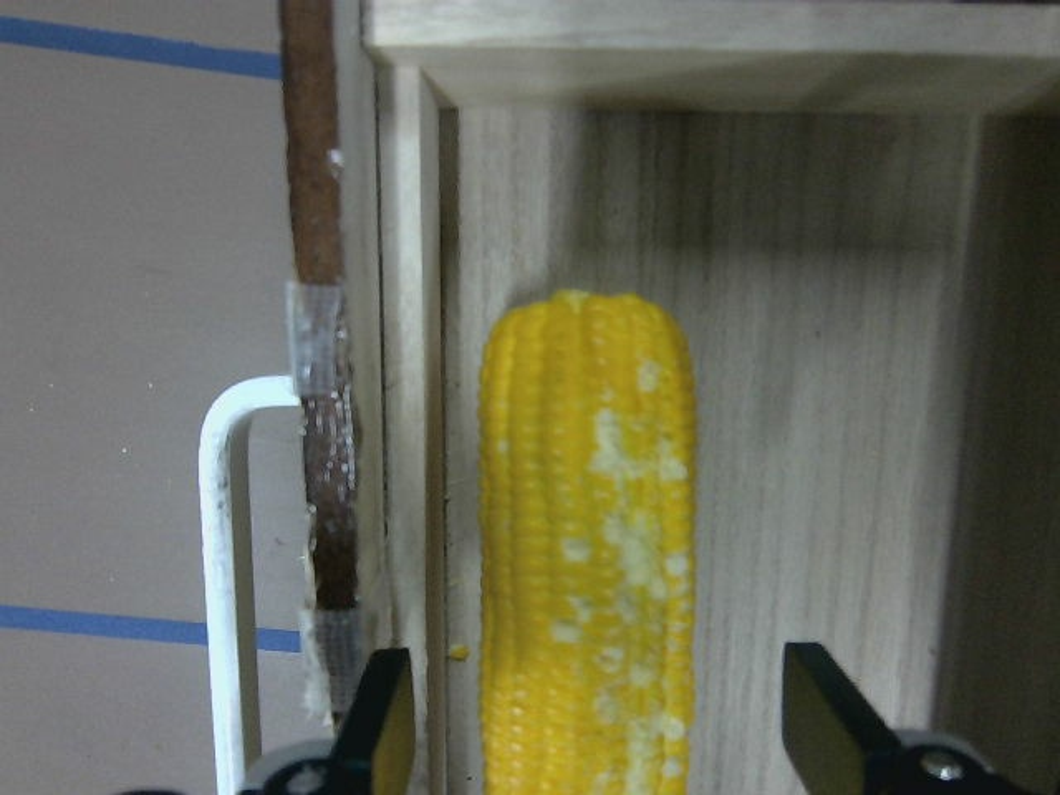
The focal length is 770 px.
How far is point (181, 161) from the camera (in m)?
0.310
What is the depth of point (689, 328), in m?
0.210
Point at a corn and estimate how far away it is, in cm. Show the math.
Pixel: (587, 401)
Endpoints: (482, 543), (691, 543)
Apparent size = 691 - 482 = 209 px
Actual size ≈ 4.9 cm
Distance = focal length * actual size / apparent size = 770 * 4.9 / 209 = 18.1 cm
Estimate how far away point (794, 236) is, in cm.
20.7
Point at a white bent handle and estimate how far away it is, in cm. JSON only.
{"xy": [222, 443], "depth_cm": 17.8}
